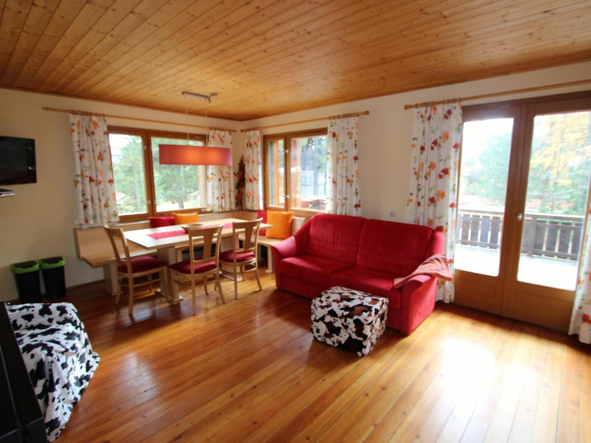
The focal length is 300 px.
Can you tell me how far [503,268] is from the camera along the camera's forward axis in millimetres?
3275

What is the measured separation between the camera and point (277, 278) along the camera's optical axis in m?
4.09

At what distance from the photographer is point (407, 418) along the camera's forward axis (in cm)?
195

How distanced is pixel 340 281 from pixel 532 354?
179 centimetres

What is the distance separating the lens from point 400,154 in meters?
3.90

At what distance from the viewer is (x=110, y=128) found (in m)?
4.33

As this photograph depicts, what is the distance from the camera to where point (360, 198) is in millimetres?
4336

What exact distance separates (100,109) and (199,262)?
2679mm

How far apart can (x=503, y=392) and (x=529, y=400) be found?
0.15 meters

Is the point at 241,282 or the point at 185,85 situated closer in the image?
the point at 185,85

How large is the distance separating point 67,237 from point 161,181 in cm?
150

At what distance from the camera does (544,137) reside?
2.98m

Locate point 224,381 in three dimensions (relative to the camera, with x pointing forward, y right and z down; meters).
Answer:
(2.31, -0.54, 1.23)

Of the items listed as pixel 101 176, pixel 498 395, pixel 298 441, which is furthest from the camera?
pixel 101 176

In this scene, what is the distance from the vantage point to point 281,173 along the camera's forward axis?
18.1 feet

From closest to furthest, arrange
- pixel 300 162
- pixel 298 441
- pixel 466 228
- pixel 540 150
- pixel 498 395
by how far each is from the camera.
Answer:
1. pixel 298 441
2. pixel 498 395
3. pixel 540 150
4. pixel 466 228
5. pixel 300 162

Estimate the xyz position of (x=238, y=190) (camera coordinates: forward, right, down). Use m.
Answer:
(5.91, -1.12, -0.61)

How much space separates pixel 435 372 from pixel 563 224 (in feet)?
6.62

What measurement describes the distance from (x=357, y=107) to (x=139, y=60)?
274 cm

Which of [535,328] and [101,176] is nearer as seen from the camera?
[535,328]

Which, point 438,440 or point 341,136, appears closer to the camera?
point 438,440

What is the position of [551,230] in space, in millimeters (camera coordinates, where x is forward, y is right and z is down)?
(3043, 2588, 91)

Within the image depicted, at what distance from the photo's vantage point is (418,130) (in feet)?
11.9
